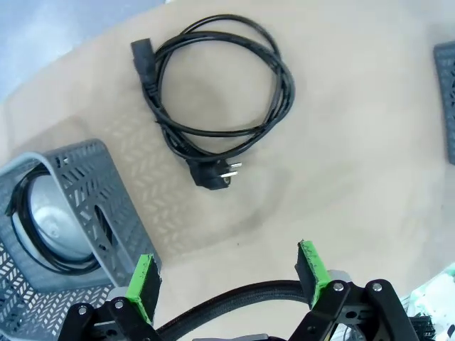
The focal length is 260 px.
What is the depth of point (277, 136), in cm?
28.9
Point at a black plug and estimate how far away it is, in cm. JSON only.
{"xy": [212, 175], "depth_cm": 26.7}
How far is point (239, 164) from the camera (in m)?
0.293
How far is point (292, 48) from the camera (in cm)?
25.6
